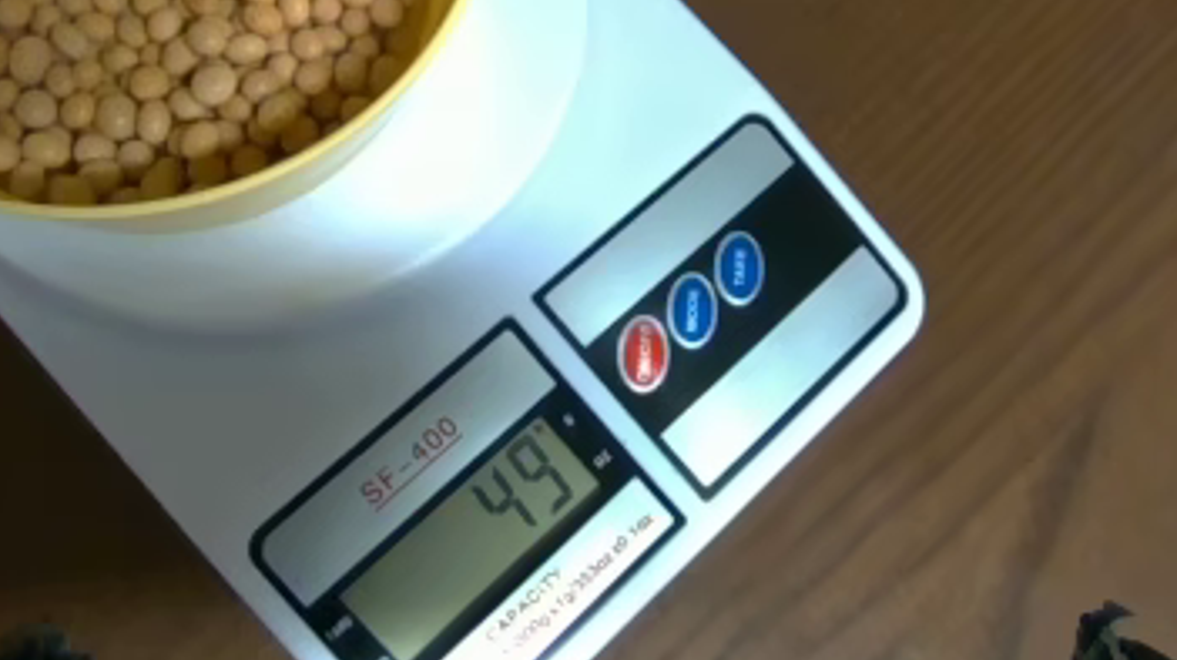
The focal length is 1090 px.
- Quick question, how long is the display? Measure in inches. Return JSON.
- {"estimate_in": 2.0}
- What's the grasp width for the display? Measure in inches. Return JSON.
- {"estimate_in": 0.7}
